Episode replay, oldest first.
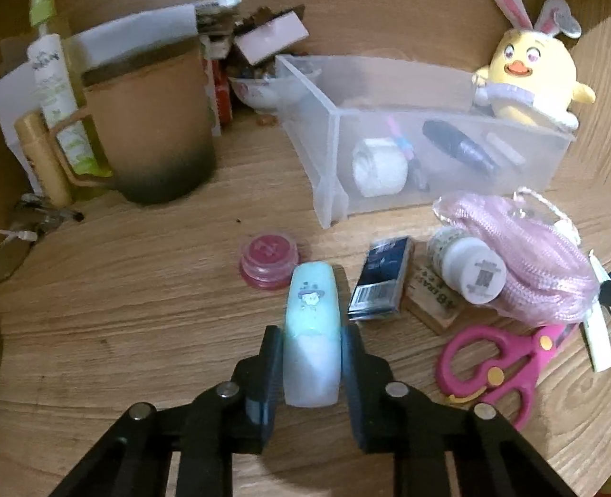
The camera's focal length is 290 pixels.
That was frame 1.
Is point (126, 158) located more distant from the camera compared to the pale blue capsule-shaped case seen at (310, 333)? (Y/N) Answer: Y
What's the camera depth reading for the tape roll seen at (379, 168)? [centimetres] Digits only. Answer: 16.4
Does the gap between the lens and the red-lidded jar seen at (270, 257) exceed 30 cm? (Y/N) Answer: N
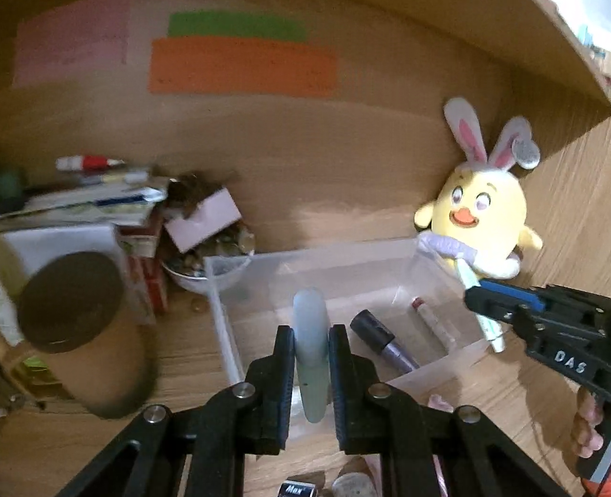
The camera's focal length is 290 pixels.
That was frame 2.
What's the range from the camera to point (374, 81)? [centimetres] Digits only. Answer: 32.0
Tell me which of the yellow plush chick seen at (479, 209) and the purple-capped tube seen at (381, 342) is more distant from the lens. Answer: yellow plush chick
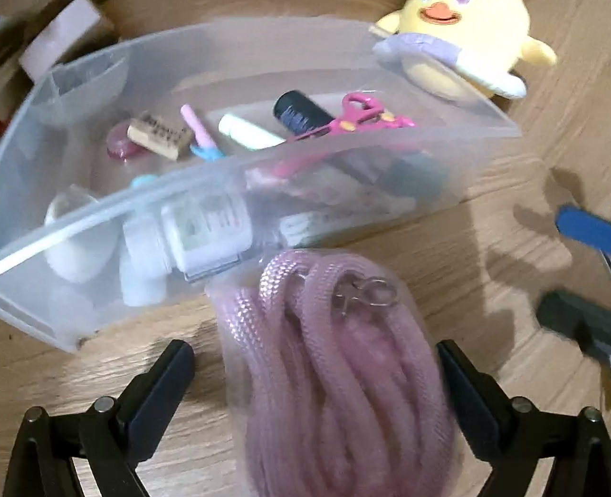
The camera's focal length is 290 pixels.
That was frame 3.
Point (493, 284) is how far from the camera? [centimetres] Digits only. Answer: 15.5
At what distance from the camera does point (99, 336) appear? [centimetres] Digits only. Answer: 11.1
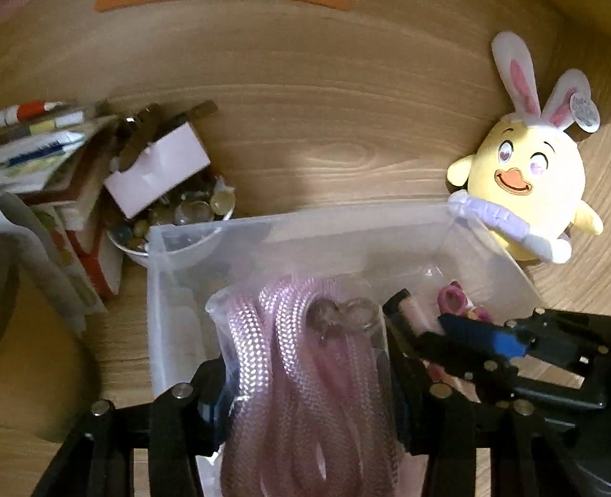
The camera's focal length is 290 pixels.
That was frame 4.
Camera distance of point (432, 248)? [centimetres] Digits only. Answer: 27.6
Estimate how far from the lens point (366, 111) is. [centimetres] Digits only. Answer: 26.9
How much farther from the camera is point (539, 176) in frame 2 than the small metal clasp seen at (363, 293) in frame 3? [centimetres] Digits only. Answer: 22.8
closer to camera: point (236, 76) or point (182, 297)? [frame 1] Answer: point (182, 297)
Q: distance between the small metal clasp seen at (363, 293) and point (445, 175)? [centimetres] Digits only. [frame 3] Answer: 7.8
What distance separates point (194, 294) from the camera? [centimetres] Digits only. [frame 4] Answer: 20.7
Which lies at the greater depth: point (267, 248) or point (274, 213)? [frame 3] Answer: point (267, 248)
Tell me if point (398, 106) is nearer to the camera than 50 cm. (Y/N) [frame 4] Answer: Y
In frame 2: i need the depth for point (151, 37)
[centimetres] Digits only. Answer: 20.8
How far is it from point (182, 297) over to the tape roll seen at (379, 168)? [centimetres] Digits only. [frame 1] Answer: 13.4
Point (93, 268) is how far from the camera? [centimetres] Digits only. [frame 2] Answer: 16.8
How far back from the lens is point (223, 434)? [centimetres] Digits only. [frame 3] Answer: 9.9
